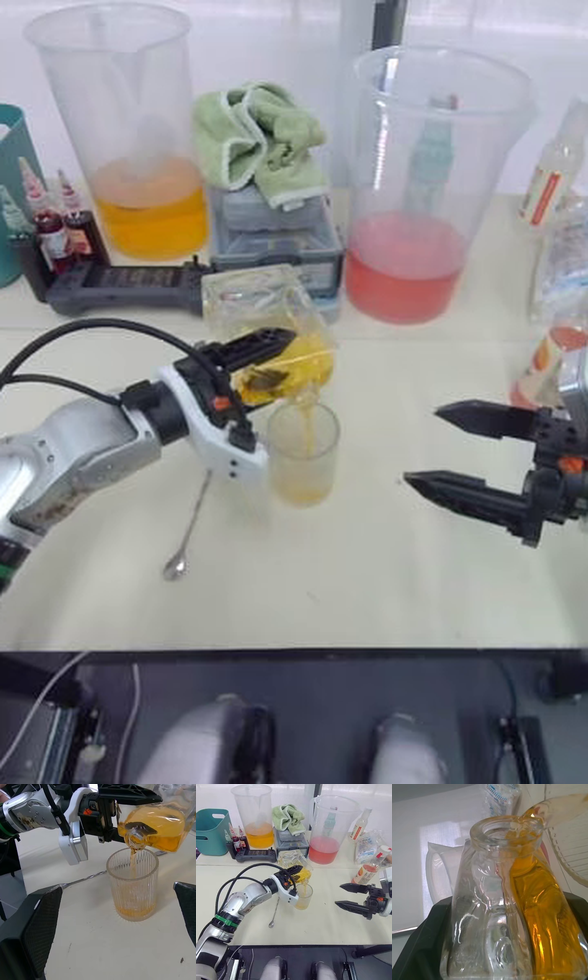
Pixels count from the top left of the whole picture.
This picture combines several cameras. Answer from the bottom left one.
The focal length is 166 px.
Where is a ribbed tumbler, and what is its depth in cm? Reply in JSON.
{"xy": [133, 883], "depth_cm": 19.8}
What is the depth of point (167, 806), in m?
0.192
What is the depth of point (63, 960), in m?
0.229
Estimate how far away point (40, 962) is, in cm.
6.9
